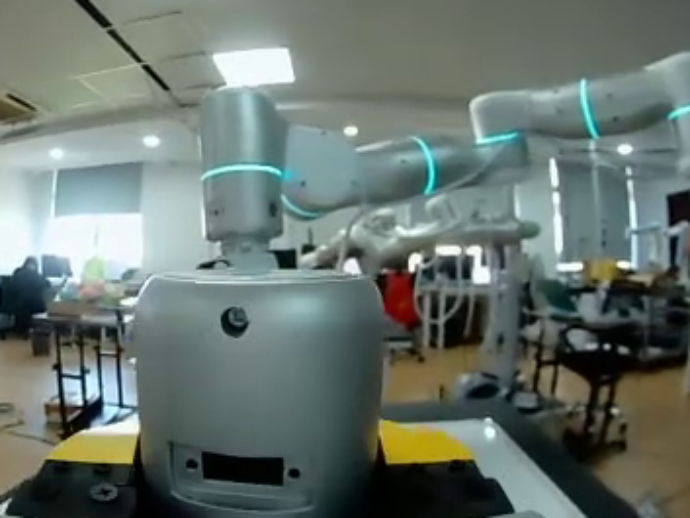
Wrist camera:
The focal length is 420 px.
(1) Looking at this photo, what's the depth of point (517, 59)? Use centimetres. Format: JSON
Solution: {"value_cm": 296.6}
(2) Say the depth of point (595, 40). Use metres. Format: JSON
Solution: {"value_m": 2.451}
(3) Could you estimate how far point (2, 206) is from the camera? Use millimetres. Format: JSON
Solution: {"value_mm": 4016}
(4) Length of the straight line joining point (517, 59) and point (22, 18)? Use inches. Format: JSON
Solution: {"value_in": 146.4}
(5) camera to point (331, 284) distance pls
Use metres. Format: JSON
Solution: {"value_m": 0.079}
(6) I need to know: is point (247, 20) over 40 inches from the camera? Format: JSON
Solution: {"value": true}
